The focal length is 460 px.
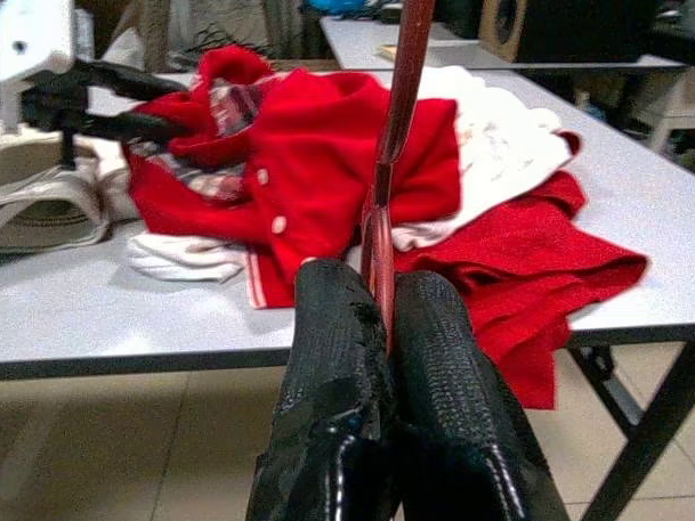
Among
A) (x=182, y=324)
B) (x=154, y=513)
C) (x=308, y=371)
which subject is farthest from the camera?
(x=154, y=513)

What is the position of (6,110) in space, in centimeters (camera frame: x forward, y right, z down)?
(26.6, -20.2, -8.9)

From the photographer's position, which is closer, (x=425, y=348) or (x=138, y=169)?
(x=425, y=348)

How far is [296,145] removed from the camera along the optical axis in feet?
0.981

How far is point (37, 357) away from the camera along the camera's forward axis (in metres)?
0.245

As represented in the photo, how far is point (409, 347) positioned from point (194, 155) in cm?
29.5

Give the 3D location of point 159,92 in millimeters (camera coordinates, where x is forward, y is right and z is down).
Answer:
(350, -146, -130)

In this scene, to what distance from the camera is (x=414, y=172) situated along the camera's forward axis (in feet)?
1.060

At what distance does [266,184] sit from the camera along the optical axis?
1.004ft

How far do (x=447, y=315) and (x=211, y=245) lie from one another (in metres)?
0.264

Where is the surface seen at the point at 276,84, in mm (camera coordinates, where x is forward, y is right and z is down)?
(332, -52, -129)

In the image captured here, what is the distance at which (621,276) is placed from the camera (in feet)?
0.986

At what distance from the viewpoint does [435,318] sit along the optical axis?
7.3cm

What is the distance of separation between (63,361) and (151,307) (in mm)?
54

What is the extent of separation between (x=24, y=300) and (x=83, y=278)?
0.035m

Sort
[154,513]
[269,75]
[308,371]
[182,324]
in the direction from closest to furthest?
1. [308,371]
2. [182,324]
3. [269,75]
4. [154,513]

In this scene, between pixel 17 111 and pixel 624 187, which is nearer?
pixel 17 111

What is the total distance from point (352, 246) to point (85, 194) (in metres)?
0.207

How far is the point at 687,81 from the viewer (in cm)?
89.3

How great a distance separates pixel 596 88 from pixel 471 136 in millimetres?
823

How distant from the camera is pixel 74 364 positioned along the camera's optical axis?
246mm

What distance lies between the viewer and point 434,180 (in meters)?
0.321

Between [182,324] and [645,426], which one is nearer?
[182,324]
